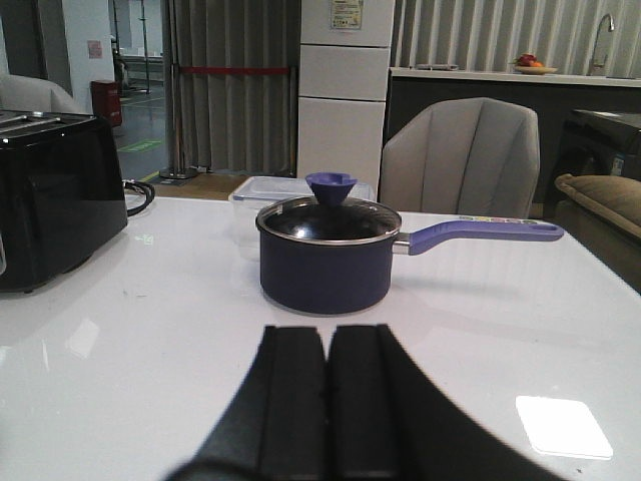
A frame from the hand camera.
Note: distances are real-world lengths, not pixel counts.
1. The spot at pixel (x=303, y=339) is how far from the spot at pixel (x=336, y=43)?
3293 mm
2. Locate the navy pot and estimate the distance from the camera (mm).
(x=327, y=257), 517 mm
